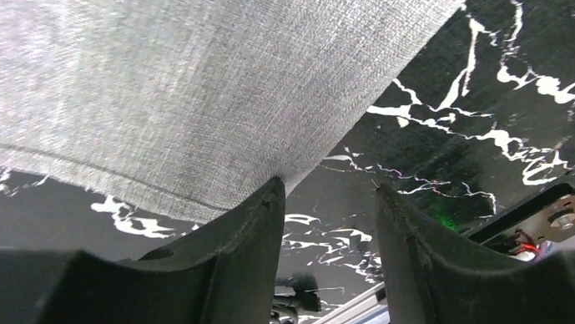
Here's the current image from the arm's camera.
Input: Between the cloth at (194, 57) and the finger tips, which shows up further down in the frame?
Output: The finger tips
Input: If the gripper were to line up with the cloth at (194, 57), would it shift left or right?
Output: Left
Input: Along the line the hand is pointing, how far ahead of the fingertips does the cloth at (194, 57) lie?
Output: Approx. 0.4 inches
